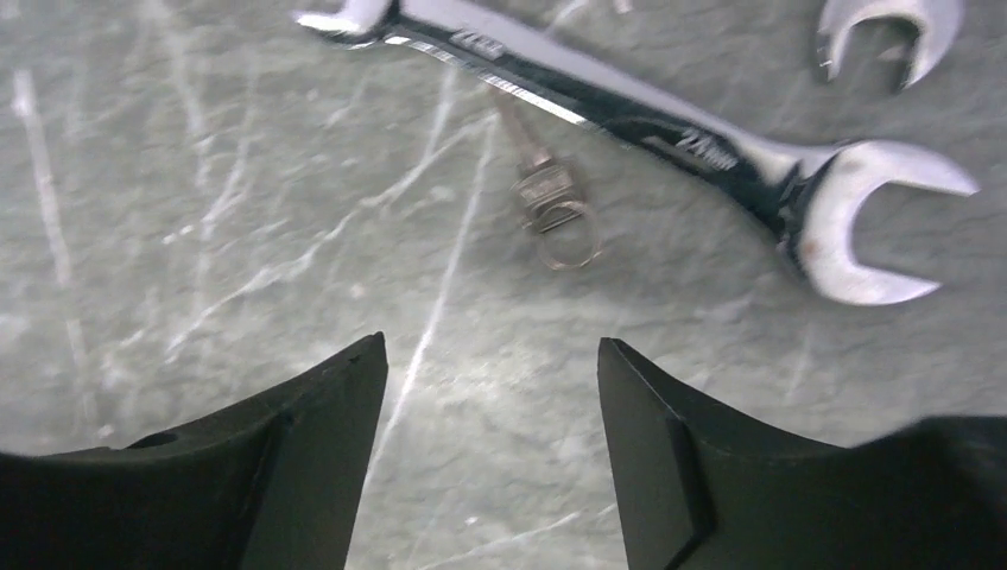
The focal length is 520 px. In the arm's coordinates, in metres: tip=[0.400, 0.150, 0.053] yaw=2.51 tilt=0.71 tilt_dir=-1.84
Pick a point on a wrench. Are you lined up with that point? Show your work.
Wrench: pixel (616, 102)
Going straight down, the gripper lands at: (530, 310)
Error right in the image: about 0.029 m
Error up in the image: about 0.070 m
Image right, in the arm's axes = (cos(yaw), sin(yaw)) = (cos(2.51), sin(2.51)) = (-0.807, 0.590)
Image up, in the arm's axes = (-sin(yaw), cos(yaw)) = (-0.590, -0.807)
Move = error right * image right + error up * image up = 0.029 * (-0.807, 0.590) + 0.070 * (-0.590, -0.807) = (-0.065, -0.039) m
Goal = tip + move = (0.400, 0.150) + (-0.065, -0.039) = (0.335, 0.111) m
Distance to move = sqrt((-0.065)^2 + (-0.039)^2) = 0.076 m
Lined up (within 0.02 m)? 0.076 >= 0.02, so no
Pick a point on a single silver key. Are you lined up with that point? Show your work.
Single silver key: pixel (545, 196)
Going straight down, the gripper lands at: (530, 310)
Error right in the image: about 0.005 m
Error up in the image: about 0.041 m
Image right, in the arm's axes = (cos(yaw), sin(yaw)) = (cos(2.51), sin(2.51)) = (-0.807, 0.590)
Image up, in the arm's axes = (-sin(yaw), cos(yaw)) = (-0.590, -0.807)
Move = error right * image right + error up * image up = 0.005 * (-0.807, 0.590) + 0.041 * (-0.590, -0.807) = (-0.028, -0.030) m
Goal = tip + move = (0.400, 0.150) + (-0.028, -0.030) = (0.372, 0.120) m
Distance to move = sqrt((-0.028)^2 + (-0.030)^2) = 0.041 m
Lined up (within 0.02 m)? 0.041 >= 0.02, so no
